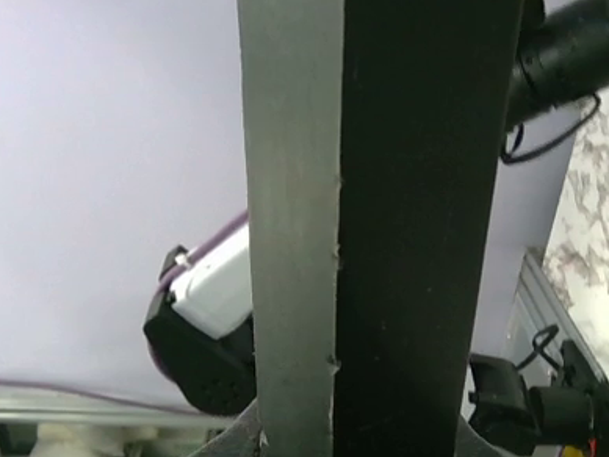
how far is the black rail located at (390,244) off the gripper centerline, left or right? Tell me briefly.
Looks like 0.005 m to the right.
What's the camera's distance to the black rail located at (390,244)? Tell me briefly.
Roughly 0.070 m from the viewpoint.
